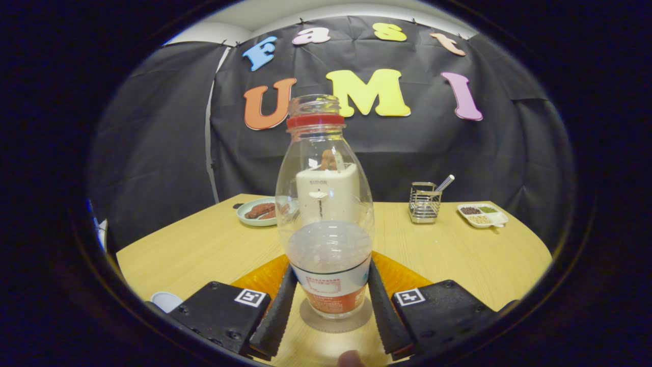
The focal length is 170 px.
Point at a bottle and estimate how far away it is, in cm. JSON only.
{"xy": [324, 204], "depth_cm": 8.6}
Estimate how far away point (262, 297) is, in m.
0.064
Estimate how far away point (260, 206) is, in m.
0.539
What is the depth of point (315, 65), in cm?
60.2
